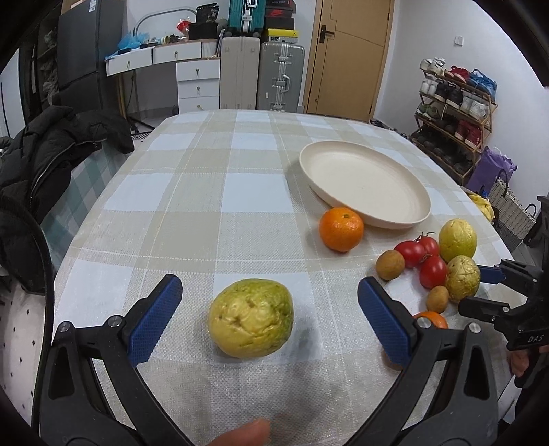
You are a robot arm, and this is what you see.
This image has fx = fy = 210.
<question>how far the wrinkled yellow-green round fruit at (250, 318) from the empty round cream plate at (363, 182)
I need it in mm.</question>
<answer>It comes to 255 mm.</answer>
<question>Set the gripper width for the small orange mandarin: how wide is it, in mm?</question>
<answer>Best guess: 41 mm.</answer>
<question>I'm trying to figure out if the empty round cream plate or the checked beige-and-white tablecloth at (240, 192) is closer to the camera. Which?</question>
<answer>The checked beige-and-white tablecloth, by the look of it.</answer>
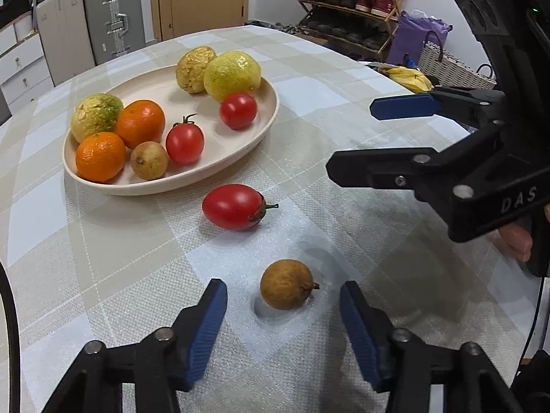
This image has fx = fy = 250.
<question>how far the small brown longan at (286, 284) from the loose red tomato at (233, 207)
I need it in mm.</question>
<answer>It comes to 49 mm.</answer>
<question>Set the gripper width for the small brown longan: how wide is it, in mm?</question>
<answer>Best guess: 25 mm.</answer>
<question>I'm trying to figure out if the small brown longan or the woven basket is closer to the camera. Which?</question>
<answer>The small brown longan, by the look of it.</answer>
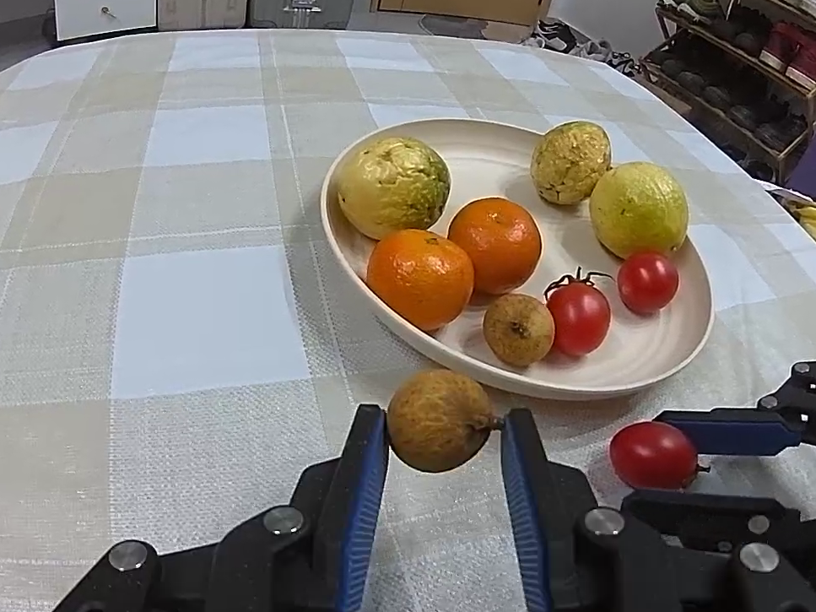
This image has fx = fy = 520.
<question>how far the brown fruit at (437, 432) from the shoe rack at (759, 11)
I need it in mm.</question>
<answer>It comes to 1765 mm.</answer>
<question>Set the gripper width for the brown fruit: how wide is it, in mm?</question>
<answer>Best guess: 25 mm.</answer>
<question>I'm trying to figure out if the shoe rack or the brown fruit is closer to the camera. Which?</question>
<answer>The brown fruit, by the look of it.</answer>
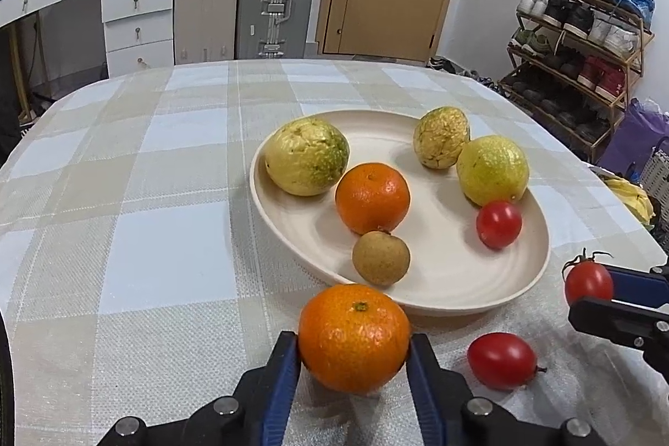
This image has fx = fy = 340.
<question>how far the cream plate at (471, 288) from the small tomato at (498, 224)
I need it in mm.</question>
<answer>It comes to 46 mm.</answer>
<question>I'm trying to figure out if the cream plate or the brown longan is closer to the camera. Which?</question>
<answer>The brown longan, by the look of it.</answer>
